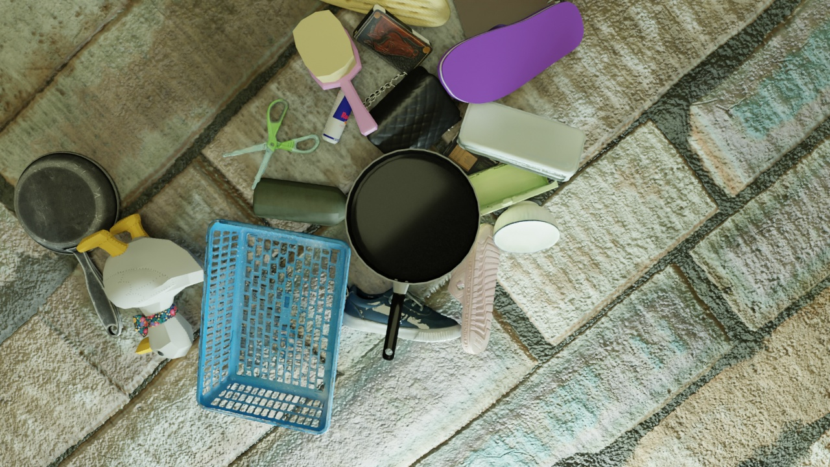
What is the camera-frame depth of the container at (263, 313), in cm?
108.2
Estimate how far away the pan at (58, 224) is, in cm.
108.5
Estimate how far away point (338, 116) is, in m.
1.034
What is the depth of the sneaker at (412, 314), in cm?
110.8
